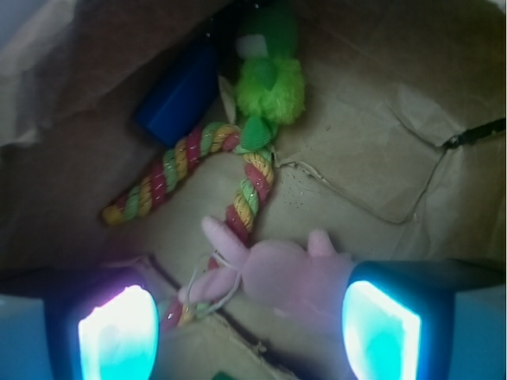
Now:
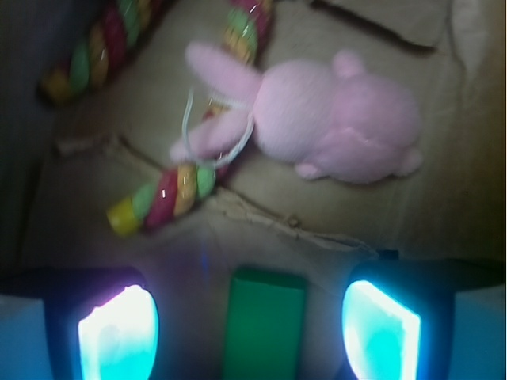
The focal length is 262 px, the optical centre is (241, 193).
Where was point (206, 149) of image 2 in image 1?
[203, 297]
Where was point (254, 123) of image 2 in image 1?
[241, 280]
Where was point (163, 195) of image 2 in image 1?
[169, 317]
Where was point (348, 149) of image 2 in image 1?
[303, 314]
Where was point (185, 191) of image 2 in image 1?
[186, 316]
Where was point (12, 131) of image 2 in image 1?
[76, 243]
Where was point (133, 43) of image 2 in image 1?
[171, 189]
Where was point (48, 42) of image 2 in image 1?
[112, 183]
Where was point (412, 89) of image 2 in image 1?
[381, 250]
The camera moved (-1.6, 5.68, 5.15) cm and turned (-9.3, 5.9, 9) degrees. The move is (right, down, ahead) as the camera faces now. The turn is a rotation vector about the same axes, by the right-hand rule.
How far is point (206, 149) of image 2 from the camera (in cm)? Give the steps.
Match in image 1: (203, 297)
Lens distortion: small
Without the rotation = (203, 297) rotated by (9.3, -5.9, -9) degrees = (191, 258)
Disparity in y = 258 − 149 = 109 px
Pixels from centre = 258 − 193 = 65 px
Depth = (focal length × move down − pixels from centre × move ahead) ÷ disparity = (262 × 5.68 − 65 × 5.15) ÷ 109 = (1488.16 − 334.75) ÷ 109 = 1153.41 ÷ 109 = 10.6 cm
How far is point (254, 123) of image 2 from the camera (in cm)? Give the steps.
Match in image 1: (241, 280)
Lens distortion: small
Without the rotation = (241, 280) rotated by (9.3, -5.9, -9) degrees = (224, 236)
Disparity in y = 236 − 123 = 113 px
Pixels from centre = 236 − 193 = 43 px
Depth = (focal length × move down − pixels from centre × move ahead) ÷ disparity = (262 × 5.68 − 43 × 5.15) ÷ 113 = (1488.16 − 221.45) ÷ 113 = 1266.71 ÷ 113 = 11.2 cm
